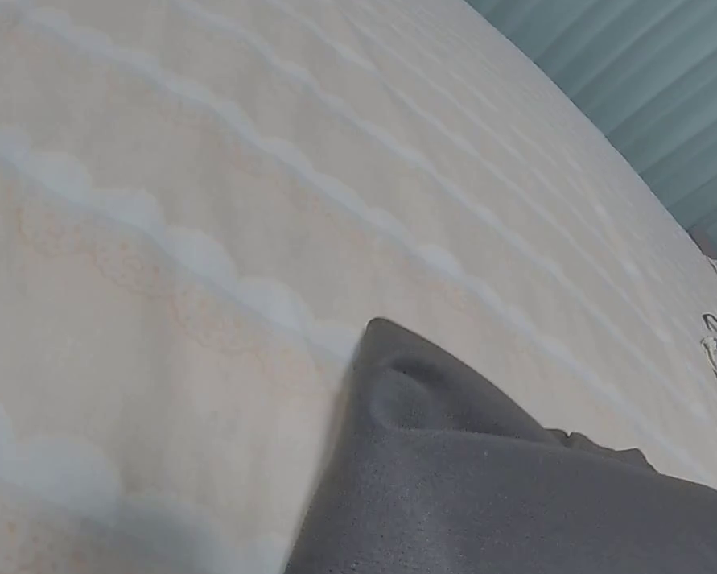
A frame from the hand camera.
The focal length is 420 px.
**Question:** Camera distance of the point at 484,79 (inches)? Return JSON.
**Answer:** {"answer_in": 19.9}

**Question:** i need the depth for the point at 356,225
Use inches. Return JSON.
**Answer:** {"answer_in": 7.4}

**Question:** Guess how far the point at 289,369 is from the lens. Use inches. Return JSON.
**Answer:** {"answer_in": 5.1}

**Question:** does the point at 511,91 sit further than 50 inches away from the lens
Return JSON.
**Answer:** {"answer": false}

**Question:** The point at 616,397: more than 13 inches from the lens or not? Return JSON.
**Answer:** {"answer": false}

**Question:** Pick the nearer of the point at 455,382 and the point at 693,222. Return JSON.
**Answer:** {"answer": "point at 455,382"}

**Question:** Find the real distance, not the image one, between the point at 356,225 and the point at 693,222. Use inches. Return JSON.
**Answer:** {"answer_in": 73.4}

